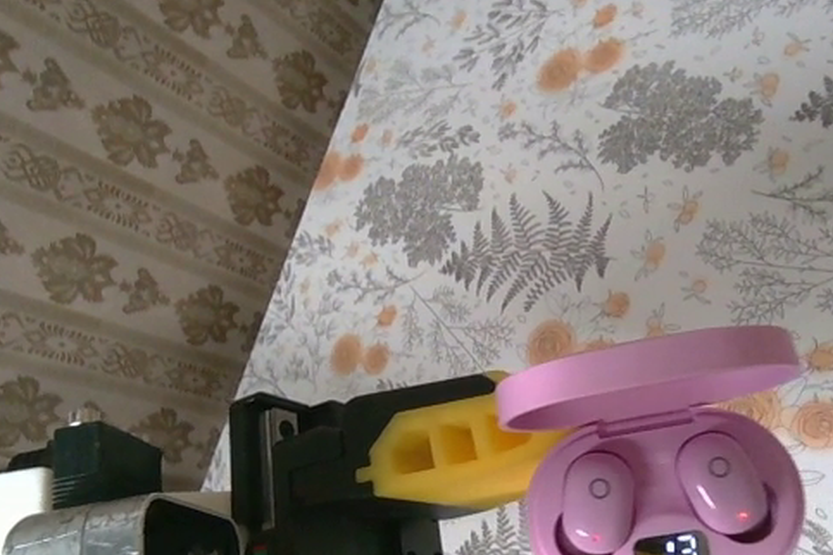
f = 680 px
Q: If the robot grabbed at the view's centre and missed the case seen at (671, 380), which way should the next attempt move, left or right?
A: right
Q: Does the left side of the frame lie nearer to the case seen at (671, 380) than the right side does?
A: no
